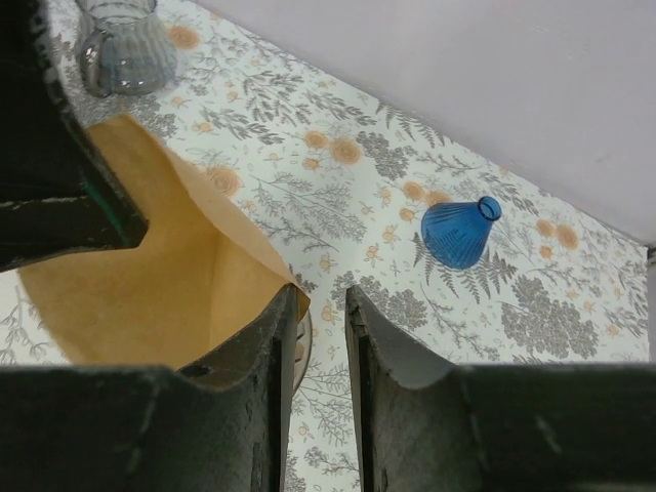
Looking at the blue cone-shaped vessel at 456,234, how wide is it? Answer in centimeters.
8.1
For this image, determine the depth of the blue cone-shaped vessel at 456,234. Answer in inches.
19.4
